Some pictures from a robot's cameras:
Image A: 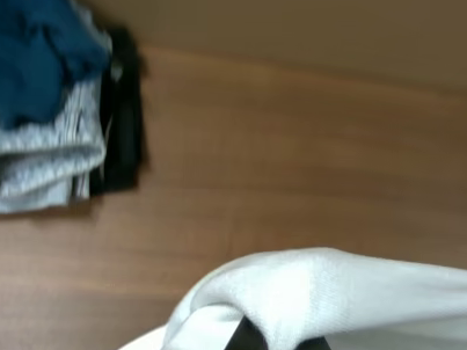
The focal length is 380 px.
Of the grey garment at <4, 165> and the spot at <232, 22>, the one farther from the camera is the spot at <232, 22>.
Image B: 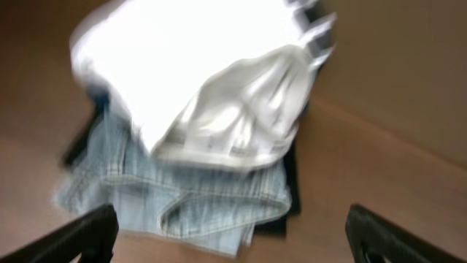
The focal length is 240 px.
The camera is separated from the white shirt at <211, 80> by 205 mm.
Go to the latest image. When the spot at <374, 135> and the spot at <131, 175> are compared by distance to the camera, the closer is the spot at <131, 175>.
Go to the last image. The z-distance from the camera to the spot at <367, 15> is 286 mm.
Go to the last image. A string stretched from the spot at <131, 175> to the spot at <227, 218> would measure 106 mm.
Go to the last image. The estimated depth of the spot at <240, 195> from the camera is 241 mm.
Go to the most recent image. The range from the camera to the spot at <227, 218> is 249 mm.
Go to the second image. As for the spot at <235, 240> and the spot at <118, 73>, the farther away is the spot at <235, 240>.
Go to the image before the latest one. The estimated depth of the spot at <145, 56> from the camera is 605 mm.
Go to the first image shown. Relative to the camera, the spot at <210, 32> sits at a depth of 583 mm.
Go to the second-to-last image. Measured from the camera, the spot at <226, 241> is 477 mm away.
